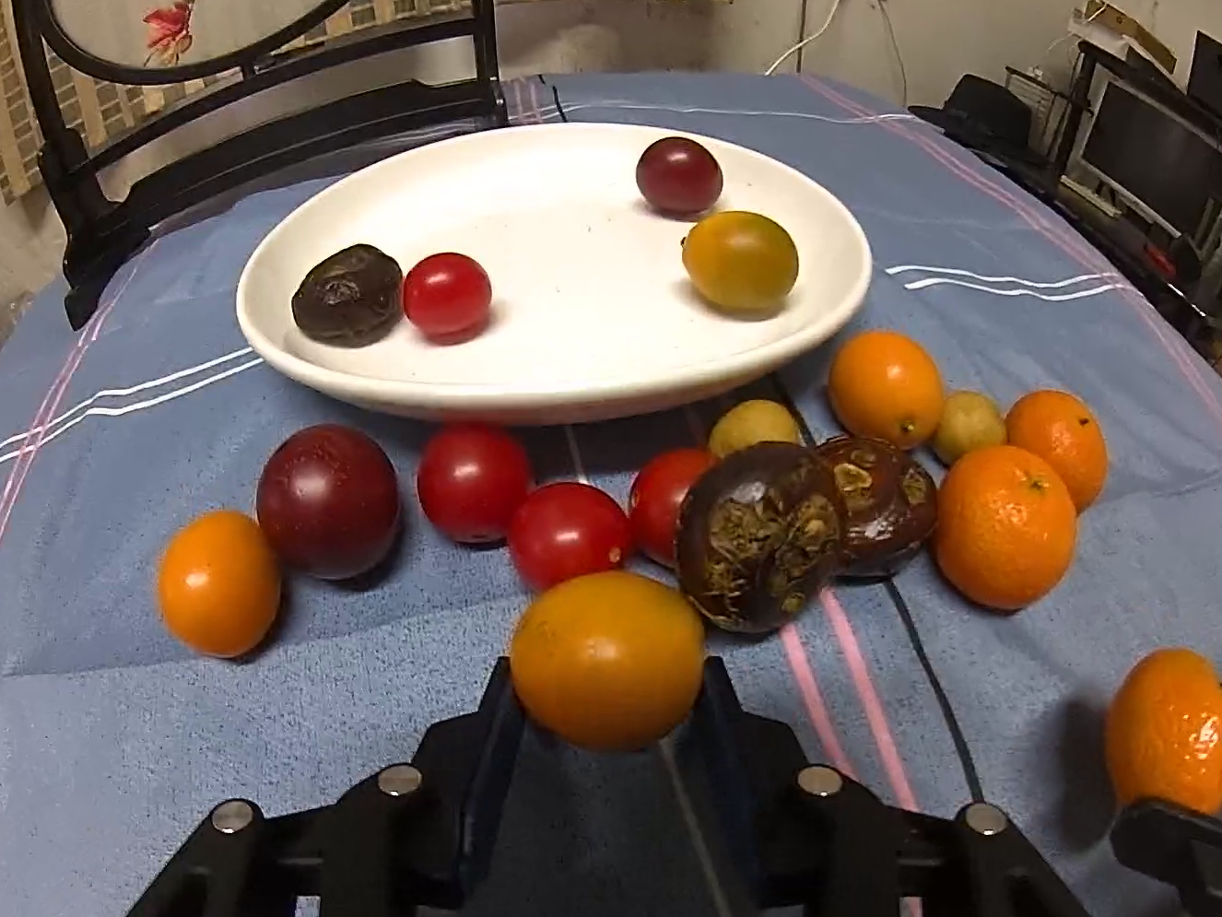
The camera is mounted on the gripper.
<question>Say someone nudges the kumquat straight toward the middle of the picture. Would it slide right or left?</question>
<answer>Left</answer>
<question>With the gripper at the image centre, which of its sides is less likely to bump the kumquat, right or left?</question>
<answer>Left</answer>
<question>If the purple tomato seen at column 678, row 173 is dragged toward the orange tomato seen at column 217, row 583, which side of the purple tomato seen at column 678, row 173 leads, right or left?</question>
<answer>Left</answer>
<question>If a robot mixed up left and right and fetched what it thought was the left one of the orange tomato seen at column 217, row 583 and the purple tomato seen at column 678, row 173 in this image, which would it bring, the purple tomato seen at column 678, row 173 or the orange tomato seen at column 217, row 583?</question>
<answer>The purple tomato</answer>
